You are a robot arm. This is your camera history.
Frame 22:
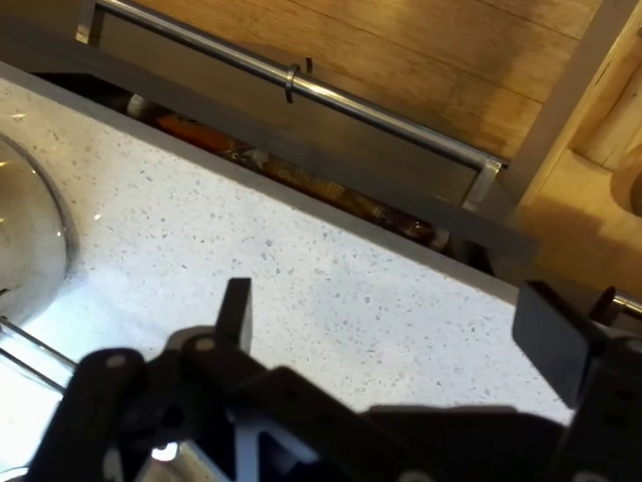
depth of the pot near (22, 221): 29.6cm
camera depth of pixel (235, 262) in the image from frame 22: 32.6cm
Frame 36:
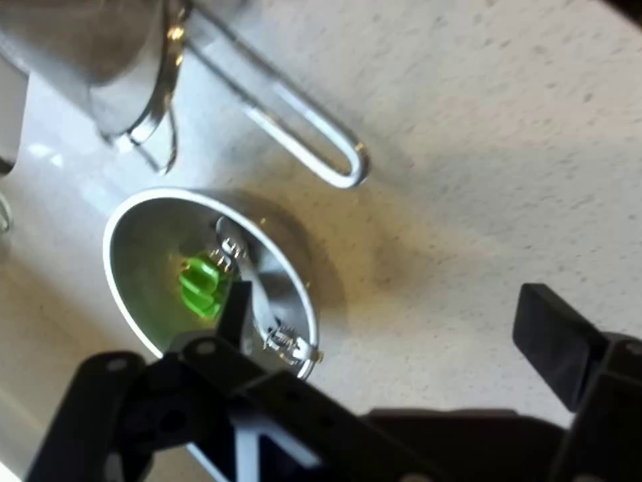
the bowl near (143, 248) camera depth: 42.1cm
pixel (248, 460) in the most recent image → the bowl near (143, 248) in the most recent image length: 35.5cm
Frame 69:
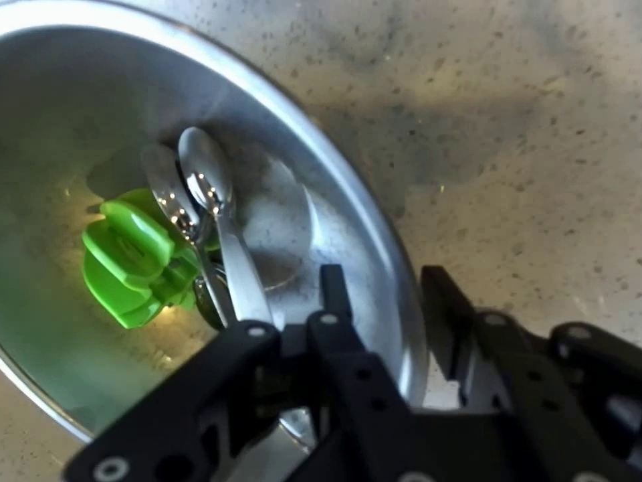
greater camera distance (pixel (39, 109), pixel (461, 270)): Pixel (461, 270)
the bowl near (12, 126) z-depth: 17.5cm
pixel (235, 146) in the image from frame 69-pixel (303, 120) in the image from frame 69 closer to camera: Pixel (303, 120) in the image from frame 69
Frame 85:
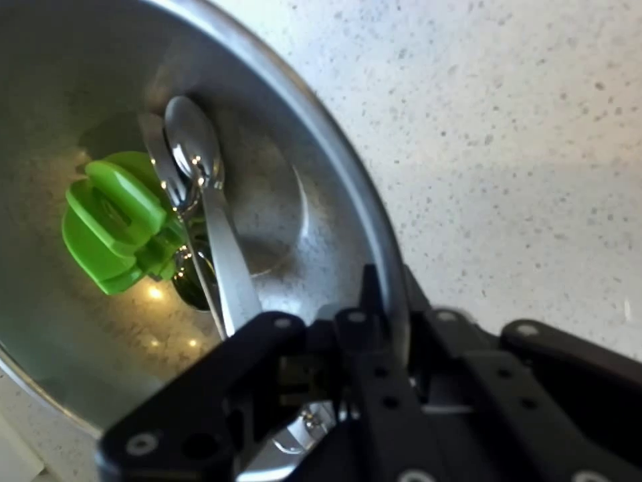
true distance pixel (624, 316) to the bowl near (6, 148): 29.3cm
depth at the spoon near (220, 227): 18.6cm
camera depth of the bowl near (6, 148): 18.3cm
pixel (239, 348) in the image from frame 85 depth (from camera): 11.1cm
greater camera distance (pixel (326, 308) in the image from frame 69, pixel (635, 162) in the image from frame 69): Pixel (635, 162) in the image from frame 69
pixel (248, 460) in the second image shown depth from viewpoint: 9.7cm
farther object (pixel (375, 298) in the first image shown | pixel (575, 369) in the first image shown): Pixel (375, 298) in the first image shown
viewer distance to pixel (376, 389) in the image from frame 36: 45.5cm
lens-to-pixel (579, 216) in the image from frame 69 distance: 18.0cm
